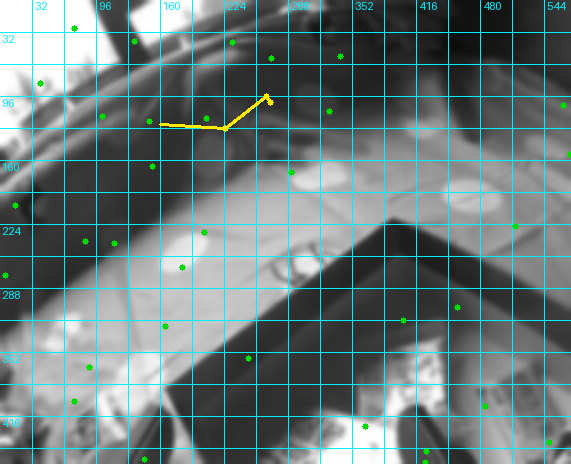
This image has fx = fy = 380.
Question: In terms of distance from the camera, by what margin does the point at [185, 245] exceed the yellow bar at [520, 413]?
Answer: about 12.3 inches

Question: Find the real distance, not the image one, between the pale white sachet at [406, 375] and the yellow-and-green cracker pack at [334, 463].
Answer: about 3.1 inches

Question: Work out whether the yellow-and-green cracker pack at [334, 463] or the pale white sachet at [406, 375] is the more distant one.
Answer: the pale white sachet

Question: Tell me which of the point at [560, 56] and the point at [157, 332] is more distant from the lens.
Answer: the point at [560, 56]

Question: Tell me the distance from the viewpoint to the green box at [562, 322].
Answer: about 7.0 inches

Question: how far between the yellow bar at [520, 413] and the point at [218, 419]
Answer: about 8.2 inches

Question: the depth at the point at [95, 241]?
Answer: about 24.0 inches

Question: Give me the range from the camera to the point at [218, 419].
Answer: about 9.8 inches

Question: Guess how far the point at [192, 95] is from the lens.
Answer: about 24.4 inches

